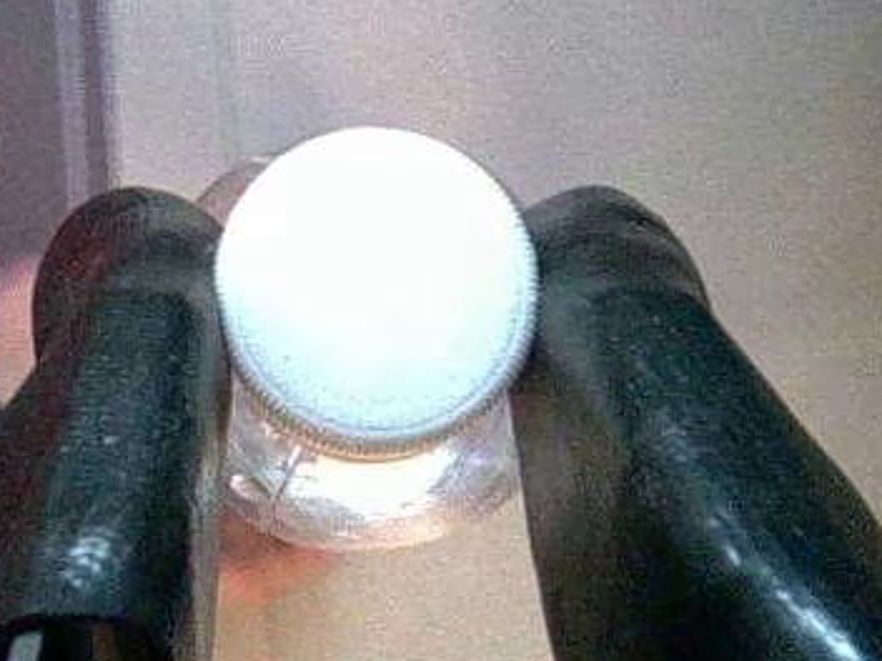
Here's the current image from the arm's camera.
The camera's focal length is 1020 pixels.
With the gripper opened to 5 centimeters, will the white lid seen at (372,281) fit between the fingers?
yep
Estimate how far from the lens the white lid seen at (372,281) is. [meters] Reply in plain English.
The depth of the white lid seen at (372,281) is 0.086 meters.
